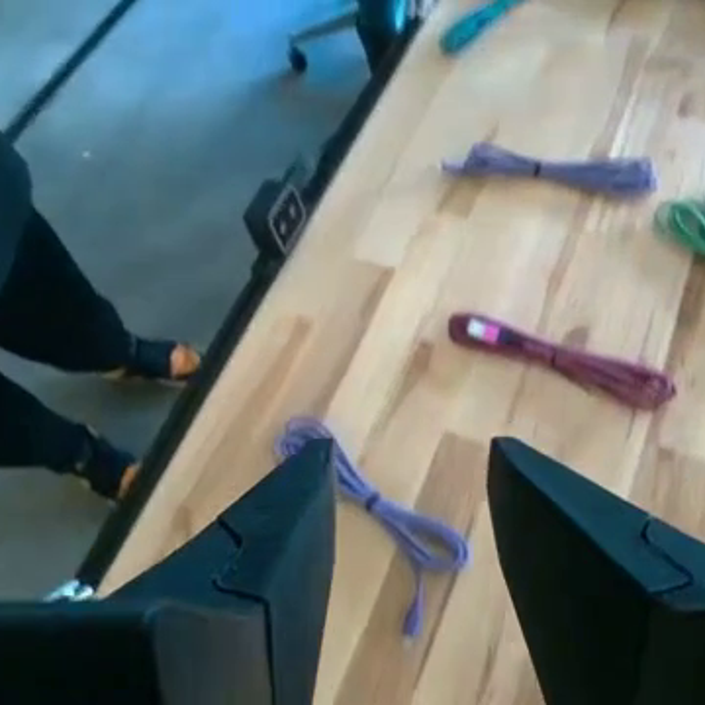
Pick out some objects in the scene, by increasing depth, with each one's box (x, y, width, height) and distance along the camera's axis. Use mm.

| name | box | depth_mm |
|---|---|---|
| purple cable bundle | [276, 417, 194, 219] | 430 |
| maroon cable bundle | [448, 313, 228, 96] | 452 |
| purple cable bundle | [443, 143, 213, 55] | 542 |

